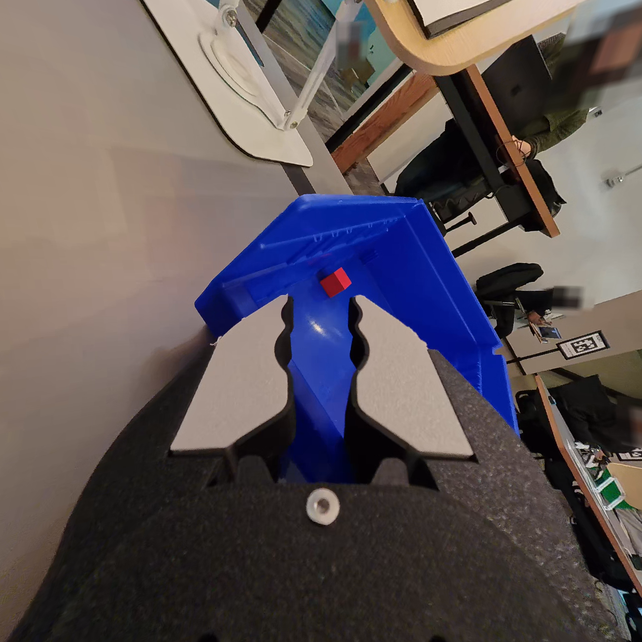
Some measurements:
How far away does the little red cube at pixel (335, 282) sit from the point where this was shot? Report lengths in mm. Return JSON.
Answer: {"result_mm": 262}
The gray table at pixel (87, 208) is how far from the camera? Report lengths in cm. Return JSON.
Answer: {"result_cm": 14}
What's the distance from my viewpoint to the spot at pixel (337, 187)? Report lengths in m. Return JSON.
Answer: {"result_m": 0.43}
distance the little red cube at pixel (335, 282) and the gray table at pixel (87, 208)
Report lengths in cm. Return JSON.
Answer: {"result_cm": 18}
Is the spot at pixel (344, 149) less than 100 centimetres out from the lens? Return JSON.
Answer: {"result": false}
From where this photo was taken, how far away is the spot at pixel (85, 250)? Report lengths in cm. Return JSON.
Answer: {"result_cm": 14}
